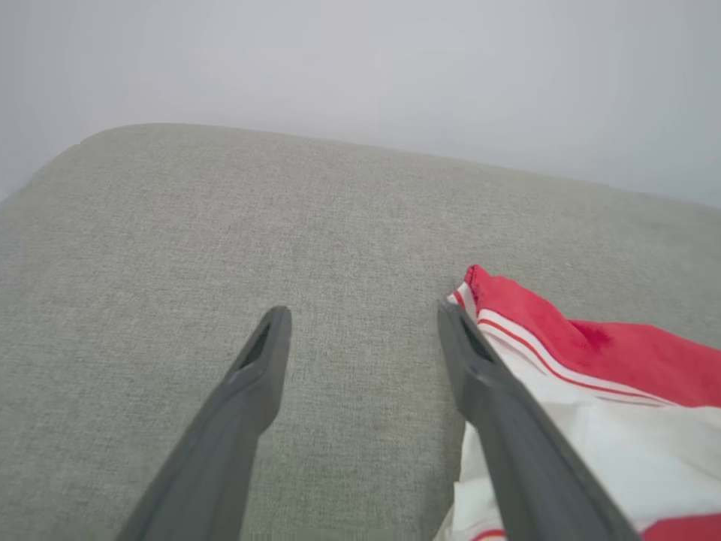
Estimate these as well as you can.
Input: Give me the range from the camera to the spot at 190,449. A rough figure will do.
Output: Approximately 6 cm.
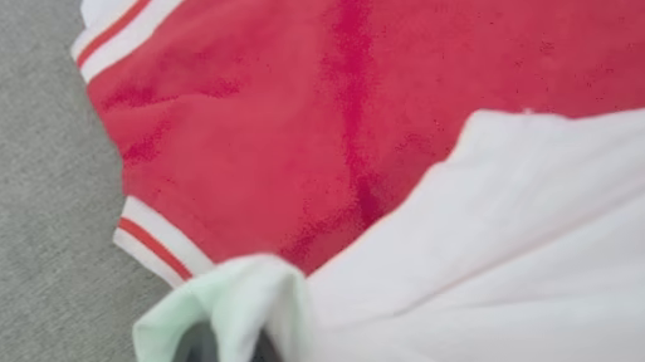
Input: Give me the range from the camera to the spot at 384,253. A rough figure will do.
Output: Approximately 17 cm.
